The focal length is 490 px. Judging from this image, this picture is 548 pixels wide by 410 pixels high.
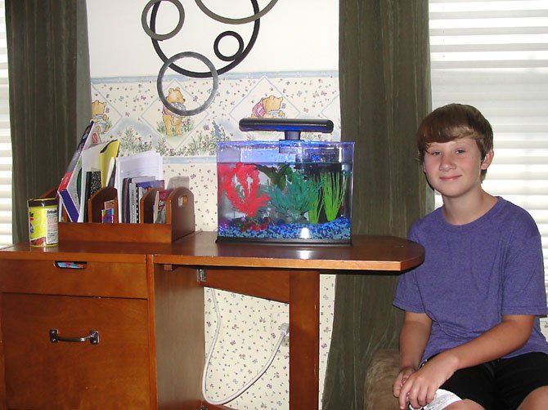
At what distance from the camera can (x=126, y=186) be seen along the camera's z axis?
1.64 meters

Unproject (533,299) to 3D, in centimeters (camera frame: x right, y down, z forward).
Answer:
(67, 24, 128)

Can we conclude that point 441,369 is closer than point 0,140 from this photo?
Yes

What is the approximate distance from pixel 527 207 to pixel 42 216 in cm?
166

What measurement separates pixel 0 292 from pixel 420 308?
4.18ft

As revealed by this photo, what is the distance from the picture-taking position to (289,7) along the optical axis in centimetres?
179

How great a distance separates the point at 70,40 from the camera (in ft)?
6.06

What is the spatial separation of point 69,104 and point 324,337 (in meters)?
1.30

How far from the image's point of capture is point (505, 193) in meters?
1.79

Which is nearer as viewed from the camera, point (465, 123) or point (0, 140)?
point (465, 123)

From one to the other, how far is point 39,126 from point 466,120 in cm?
151

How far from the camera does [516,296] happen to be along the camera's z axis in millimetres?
1284

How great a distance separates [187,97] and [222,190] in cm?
53

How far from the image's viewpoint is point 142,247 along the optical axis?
150 cm

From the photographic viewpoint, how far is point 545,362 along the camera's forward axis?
126 centimetres

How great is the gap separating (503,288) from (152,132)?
1.33 meters

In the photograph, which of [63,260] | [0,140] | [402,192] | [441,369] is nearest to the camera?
[441,369]

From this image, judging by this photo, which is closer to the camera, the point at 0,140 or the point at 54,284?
the point at 54,284

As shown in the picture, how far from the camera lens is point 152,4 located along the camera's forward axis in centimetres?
184

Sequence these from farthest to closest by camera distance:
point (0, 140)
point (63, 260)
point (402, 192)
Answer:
point (0, 140)
point (402, 192)
point (63, 260)

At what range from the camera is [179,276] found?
162 centimetres

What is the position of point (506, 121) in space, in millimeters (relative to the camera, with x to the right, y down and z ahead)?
(832, -300, 1762)

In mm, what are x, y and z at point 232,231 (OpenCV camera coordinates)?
(-130, 84, 1549)
